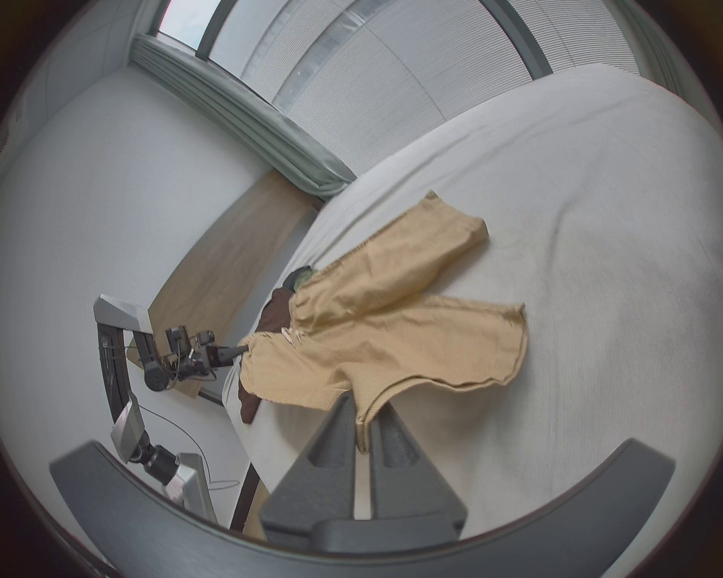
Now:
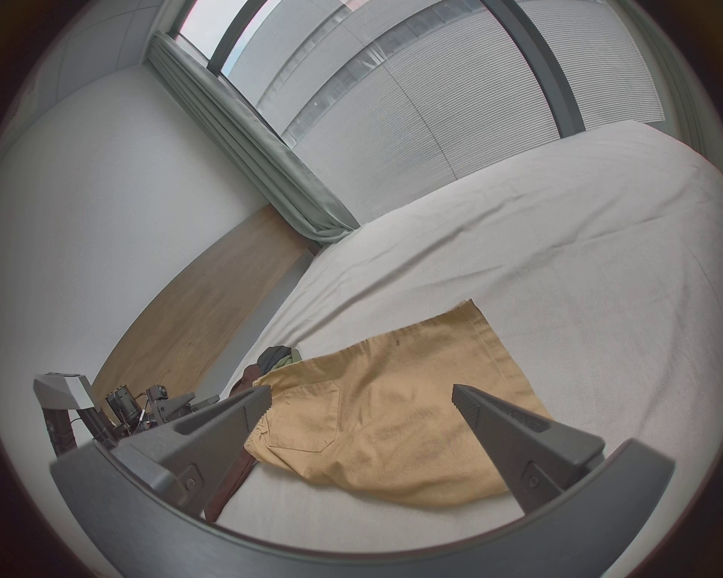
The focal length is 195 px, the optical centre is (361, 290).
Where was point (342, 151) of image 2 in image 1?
[333, 112]
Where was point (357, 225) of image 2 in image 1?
[354, 177]
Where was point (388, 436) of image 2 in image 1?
[382, 267]
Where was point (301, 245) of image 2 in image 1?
[305, 202]
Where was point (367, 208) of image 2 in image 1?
[364, 162]
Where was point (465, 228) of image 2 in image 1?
[438, 155]
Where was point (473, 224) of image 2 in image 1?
[444, 151]
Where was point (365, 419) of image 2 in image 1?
[368, 270]
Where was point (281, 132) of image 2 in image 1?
[271, 103]
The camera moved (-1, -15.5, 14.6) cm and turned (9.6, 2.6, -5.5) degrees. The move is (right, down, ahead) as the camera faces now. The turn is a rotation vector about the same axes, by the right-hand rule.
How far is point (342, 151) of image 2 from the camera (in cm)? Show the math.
Same point in image 1: (333, 112)
Lens distortion: too large to triangulate
Depth by eye ≈ 94.3 cm
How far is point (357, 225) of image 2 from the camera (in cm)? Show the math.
Same point in image 1: (354, 177)
Lens distortion: too large to triangulate
Depth by eye ≈ 122.6 cm
